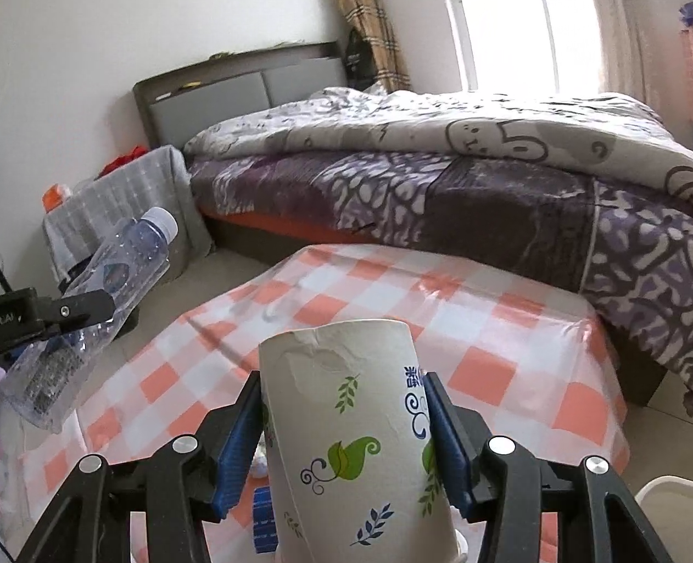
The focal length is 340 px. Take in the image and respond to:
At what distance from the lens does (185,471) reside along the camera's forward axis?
6.4cm

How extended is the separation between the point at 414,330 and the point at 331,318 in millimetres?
106

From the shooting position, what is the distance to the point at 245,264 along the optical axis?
47.28 inches

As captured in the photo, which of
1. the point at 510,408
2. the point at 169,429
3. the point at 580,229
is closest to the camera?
the point at 510,408

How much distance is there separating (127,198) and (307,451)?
135.8 cm

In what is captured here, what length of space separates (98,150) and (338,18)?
6.329ft

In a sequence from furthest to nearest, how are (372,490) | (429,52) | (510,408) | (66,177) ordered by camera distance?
1. (429,52)
2. (66,177)
3. (510,408)
4. (372,490)

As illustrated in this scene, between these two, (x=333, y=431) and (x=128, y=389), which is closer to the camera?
(x=333, y=431)

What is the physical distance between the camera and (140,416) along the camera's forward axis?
341 mm

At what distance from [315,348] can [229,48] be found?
2.154 m

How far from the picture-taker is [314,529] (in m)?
0.075

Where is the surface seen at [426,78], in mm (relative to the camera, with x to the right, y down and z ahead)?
(630, -1605, 2281)

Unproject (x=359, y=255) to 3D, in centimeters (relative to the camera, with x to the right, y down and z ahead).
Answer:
(2.0, -4.1, 53.0)

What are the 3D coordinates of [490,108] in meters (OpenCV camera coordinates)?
(0.481, -0.589, 0.964)

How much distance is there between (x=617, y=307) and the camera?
34.1 centimetres

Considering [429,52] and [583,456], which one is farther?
[429,52]

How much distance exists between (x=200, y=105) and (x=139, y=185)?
0.651 m

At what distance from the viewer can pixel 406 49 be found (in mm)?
2211

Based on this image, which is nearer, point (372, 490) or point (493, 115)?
point (372, 490)

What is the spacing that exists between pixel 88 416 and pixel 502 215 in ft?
2.147

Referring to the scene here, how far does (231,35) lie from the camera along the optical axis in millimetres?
1552

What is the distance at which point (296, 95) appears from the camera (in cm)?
187.0

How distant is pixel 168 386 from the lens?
0.377 meters
